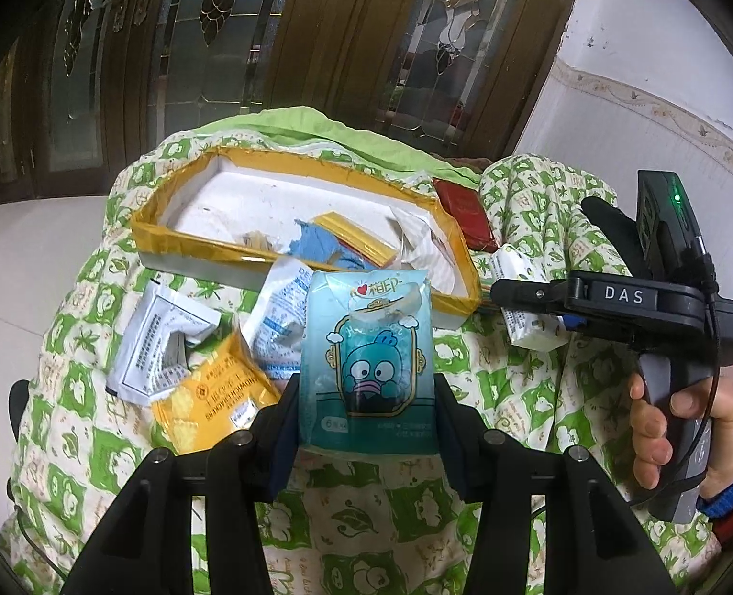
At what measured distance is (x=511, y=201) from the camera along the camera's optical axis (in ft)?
1.229

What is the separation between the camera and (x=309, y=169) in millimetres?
330

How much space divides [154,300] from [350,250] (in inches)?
6.52

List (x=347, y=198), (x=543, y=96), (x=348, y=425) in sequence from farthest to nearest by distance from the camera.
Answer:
(x=543, y=96), (x=347, y=198), (x=348, y=425)

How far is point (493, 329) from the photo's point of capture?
268mm

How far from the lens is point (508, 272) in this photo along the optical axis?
19.5 centimetres

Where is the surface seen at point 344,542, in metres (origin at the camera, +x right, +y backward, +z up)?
(-0.012, -0.117, -0.131)

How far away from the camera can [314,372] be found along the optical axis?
99 mm

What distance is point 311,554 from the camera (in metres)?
0.108

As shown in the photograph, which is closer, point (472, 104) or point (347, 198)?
point (347, 198)

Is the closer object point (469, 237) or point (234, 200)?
point (234, 200)

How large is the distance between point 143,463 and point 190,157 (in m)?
0.388

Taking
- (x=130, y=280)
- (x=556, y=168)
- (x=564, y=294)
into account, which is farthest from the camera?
(x=556, y=168)

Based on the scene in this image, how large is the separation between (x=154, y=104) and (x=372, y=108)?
881 mm

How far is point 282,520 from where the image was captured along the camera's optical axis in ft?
0.395

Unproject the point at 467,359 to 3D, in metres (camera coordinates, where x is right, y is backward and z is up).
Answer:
(0.086, -0.236, -0.053)

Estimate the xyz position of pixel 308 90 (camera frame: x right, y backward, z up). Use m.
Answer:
(-0.205, -0.835, 0.730)

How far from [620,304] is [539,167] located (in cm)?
42.1

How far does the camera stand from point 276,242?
265 millimetres

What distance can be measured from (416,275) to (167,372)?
15.0 centimetres

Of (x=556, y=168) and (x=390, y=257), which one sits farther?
(x=556, y=168)

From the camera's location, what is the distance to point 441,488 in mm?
158

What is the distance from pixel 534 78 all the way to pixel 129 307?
4.479 feet
